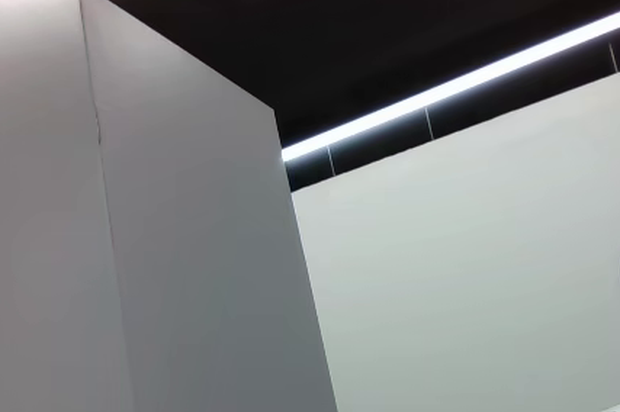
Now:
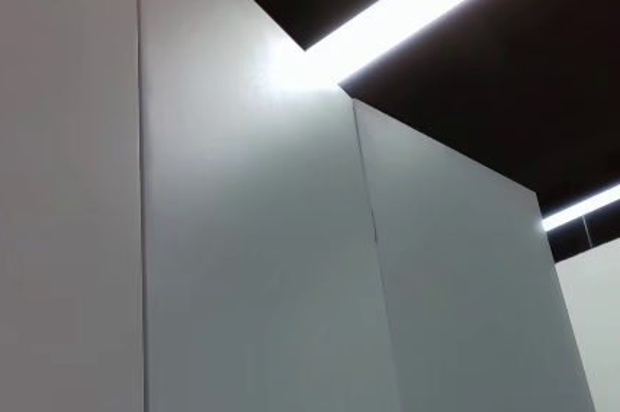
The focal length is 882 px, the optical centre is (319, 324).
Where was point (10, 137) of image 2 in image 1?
out of view
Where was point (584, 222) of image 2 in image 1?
[328, 152]
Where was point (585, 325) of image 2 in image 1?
[323, 251]
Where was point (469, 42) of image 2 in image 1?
out of view
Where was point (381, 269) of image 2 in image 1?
[104, 172]
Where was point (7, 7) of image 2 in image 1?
out of view
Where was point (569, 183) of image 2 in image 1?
[316, 112]
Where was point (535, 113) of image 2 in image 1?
[285, 37]
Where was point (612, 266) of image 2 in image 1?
[349, 194]
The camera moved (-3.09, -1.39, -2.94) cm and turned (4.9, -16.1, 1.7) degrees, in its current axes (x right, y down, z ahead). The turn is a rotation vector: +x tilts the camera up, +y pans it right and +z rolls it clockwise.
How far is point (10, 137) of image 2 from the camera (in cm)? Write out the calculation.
Match in image 1: out of view, so can't triangulate
Estimated depth ≈ 63.3 cm
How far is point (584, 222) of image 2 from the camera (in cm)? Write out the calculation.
Match in image 1: (328, 152)
Lens distortion: small
Corrected for the turn = (328, 152) rotated by (-4.9, 16.1, -1.7) degrees = (577, 220)
Shift in x = 577 - 584 = -7 px, too small to triangulate
Estimated depth ≈ 485.6 cm
